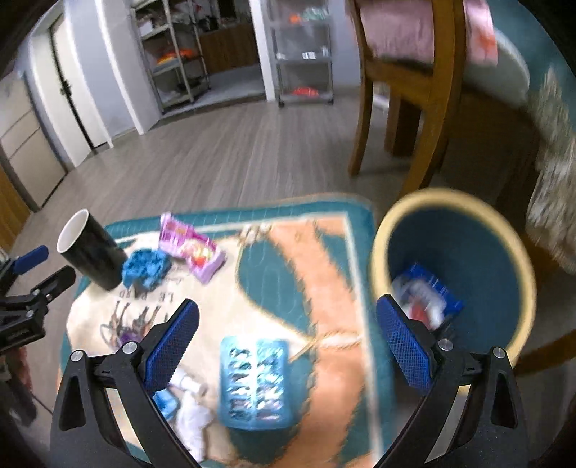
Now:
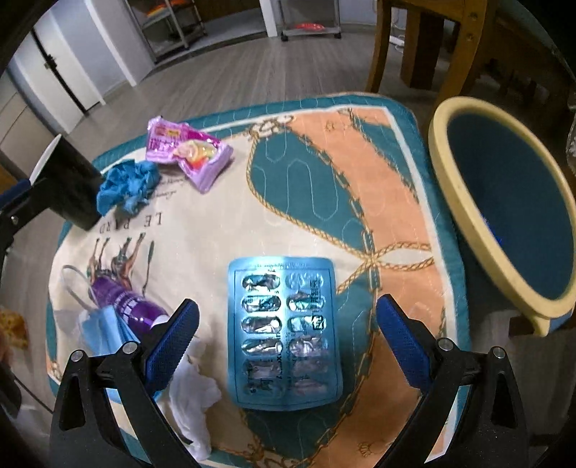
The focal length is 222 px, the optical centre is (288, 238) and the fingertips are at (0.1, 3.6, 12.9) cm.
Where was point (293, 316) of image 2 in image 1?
[260, 374]
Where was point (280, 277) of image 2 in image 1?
[253, 350]
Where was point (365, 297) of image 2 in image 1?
[307, 366]
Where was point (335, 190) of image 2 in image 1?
[295, 292]
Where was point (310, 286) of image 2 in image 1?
[272, 357]
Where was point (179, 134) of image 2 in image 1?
[185, 233]
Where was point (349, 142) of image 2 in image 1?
[310, 252]
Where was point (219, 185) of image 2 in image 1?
[215, 280]
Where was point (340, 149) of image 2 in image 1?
[303, 258]
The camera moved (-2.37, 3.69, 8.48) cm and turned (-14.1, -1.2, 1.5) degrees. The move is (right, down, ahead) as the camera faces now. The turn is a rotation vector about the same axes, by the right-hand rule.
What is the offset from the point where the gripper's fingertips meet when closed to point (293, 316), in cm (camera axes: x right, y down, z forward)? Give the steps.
In image 1: (260, 374)
Lens distortion: too large to triangulate
Depth by eye ≈ 12.6 cm
Right of the camera ≈ 0.3 cm
Down from the camera ≈ 4.7 cm
Offset = (right, down, depth) - fingertips = (0.3, 4.7, 12.6) - (0.1, 3.6, 12.9) = (0.2, 1.1, -0.3) cm
If I closed now, would that point be between the fingertips? yes
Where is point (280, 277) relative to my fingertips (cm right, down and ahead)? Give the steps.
In image 1: (253, 350)
Lens distortion: too large to triangulate
Depth by eye ≈ 13.6 cm
Right of the camera = (x - centre x) * depth / focal length = (280 - 288) * 13.6 / 222 = -0.5 cm
Down from the camera = (y - centre y) * depth / focal length = (277 - 238) * 13.6 / 222 = 2.4 cm
Offset = (right, down, depth) - fingertips = (-0.5, 2.4, 13.6) - (0.1, 3.6, 12.9) = (-0.6, -1.2, 0.7) cm
If I closed now, would that point be between the fingertips? maybe
